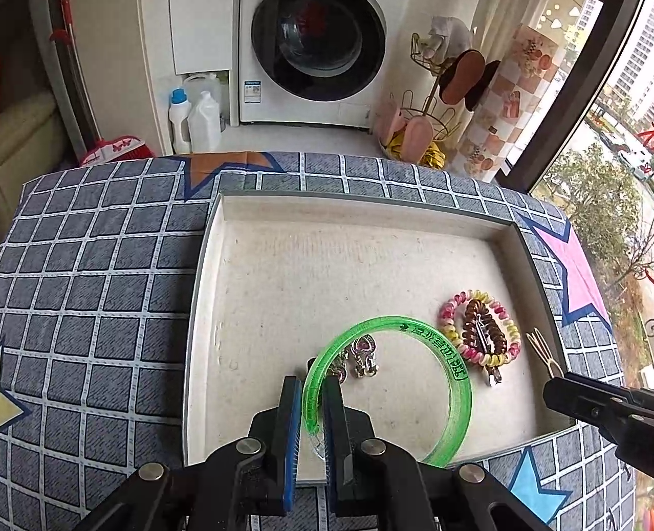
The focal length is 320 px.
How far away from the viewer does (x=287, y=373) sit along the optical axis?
0.662 ft

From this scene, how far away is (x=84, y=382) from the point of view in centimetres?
17.1

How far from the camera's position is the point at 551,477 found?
177mm

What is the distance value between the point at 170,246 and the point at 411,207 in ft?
0.699

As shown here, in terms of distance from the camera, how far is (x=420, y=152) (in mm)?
1197

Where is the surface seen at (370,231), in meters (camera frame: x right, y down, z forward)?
(0.039, -0.031, 0.284)

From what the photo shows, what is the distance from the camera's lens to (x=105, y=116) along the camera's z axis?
29.86 inches

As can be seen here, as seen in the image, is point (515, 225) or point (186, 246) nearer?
point (186, 246)

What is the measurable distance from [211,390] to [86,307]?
13.4cm

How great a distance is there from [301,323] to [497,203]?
0.291 meters

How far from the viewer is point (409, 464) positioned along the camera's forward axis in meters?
0.067

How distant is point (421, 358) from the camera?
22.1 cm

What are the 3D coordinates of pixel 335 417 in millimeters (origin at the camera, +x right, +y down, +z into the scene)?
(3, 46, 89)

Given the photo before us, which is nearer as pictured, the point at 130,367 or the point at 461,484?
the point at 461,484

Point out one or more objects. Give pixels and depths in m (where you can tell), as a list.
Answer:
- shallow rectangular tray (202, 323): 0.198 m
- wire rack (438, 120)
- washing machine (314, 41): 0.900 m

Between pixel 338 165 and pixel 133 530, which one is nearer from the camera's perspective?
pixel 133 530

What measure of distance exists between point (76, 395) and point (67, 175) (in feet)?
0.906

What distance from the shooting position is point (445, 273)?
10.69 inches
